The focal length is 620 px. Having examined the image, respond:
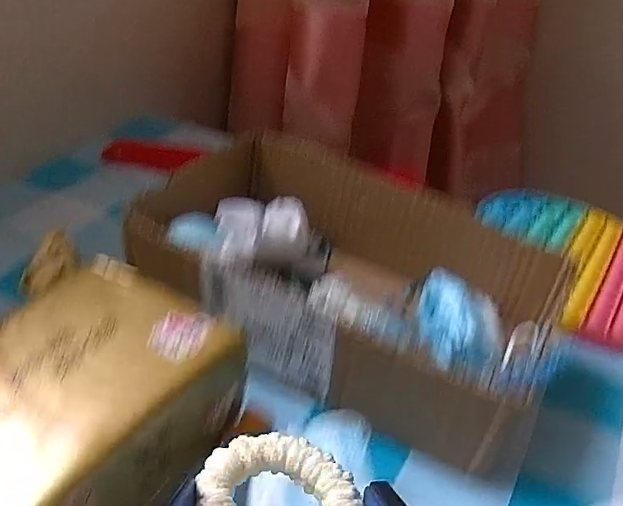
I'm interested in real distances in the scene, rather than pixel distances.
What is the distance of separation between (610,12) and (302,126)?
0.69 metres

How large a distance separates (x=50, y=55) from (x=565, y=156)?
3.065 ft

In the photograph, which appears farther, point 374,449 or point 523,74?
point 523,74

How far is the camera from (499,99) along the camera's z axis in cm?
100.5

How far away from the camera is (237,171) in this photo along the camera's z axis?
0.41m

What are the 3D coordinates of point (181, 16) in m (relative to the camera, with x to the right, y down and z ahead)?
(-0.134, -0.258, 0.620)

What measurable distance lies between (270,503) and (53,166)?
40.2 cm

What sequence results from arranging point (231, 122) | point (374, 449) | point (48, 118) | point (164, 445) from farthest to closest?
point (231, 122) → point (48, 118) → point (374, 449) → point (164, 445)

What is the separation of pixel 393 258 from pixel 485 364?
11.8cm

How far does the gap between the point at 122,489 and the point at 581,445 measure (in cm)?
25.1

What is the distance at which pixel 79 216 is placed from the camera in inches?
17.64

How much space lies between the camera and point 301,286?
1.277 feet

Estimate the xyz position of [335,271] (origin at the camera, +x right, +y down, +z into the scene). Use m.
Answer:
(0.016, 0.012, 0.411)

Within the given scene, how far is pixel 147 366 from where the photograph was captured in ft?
0.79

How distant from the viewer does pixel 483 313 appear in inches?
13.19

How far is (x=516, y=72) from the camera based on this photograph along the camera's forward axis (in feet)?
3.26

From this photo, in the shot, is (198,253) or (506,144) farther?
(506,144)

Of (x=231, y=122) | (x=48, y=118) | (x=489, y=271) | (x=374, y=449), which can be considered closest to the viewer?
(x=374, y=449)

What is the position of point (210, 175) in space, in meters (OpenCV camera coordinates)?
(-0.063, -0.050, 0.389)

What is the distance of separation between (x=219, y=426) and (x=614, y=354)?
283mm

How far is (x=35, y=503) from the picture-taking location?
0.584 feet

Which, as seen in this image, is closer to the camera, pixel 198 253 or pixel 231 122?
pixel 198 253

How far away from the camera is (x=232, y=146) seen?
1.315 ft
